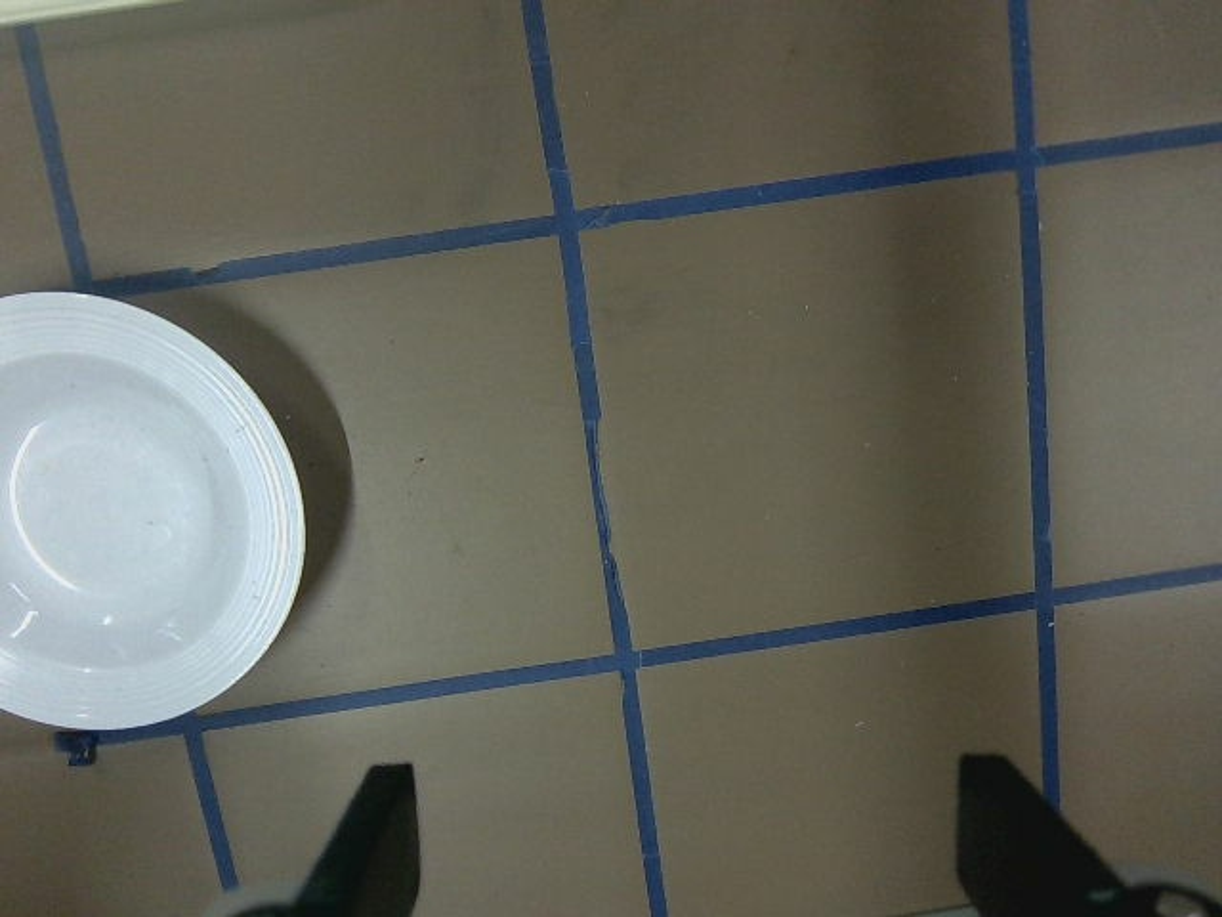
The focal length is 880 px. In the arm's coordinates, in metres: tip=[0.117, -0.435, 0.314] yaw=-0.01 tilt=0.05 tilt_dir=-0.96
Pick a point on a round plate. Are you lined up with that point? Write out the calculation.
Round plate: at (247, 516)
Going straight down, the gripper lands at: (622, 488)
Offset right in the image ≈ -0.190 m
Offset up in the image ≈ -0.005 m
Image right, in the arm's axes = (cos(yaw), sin(yaw)) = (cos(-0.01), sin(-0.01)) = (1.000, -0.010)
Image up, in the arm's axes = (-sin(yaw), cos(yaw)) = (0.010, 1.000)
Move = offset right × image right + offset up × image up = -0.190 × (1.000, -0.010) + (-0.005) × (0.010, 1.000) = (-0.190, -0.003) m
Target = tip + move = (0.117, -0.435) + (-0.190, -0.003) = (-0.073, -0.438) m
Length of the move = √((-0.190)² + (-0.003)²) = 0.190 m
Lined up (within 0.02 m)? 0.190 ≥ 0.02, so no
